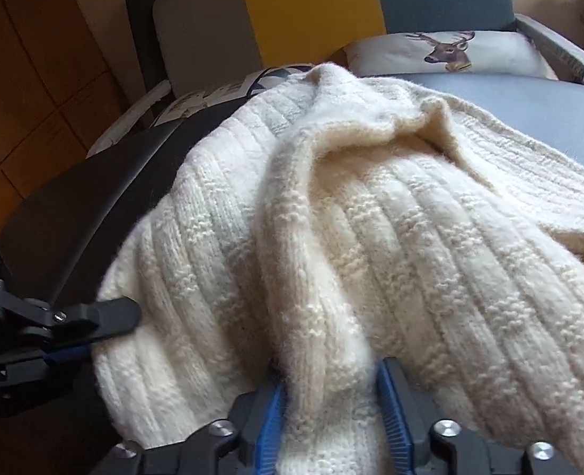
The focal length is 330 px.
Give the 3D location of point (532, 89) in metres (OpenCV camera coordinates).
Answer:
(0.288, -0.199, 0.296)

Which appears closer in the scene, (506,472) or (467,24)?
(506,472)

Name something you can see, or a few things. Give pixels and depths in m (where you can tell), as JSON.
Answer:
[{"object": "deer-print cushion", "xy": [447, 48], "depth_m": 0.600}, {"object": "cream ribbed knit sweater", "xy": [392, 238]}]

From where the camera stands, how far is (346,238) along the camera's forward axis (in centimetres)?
12.2

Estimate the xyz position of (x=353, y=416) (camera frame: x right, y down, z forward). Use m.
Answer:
(0.019, 0.057, 0.092)

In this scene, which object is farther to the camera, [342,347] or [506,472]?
[342,347]

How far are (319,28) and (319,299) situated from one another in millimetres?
966

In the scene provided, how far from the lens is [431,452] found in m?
0.063

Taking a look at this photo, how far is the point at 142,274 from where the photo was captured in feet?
0.481

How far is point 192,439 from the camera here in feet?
0.226

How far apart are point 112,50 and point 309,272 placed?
5.893 feet

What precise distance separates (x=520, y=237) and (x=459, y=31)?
2.752ft

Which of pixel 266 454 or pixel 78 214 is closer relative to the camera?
pixel 266 454

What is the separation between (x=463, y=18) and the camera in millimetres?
660

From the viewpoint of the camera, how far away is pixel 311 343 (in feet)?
0.317

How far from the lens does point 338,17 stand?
2.566ft

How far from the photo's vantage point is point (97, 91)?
4.244 ft

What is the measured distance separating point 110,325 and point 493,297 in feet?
0.508
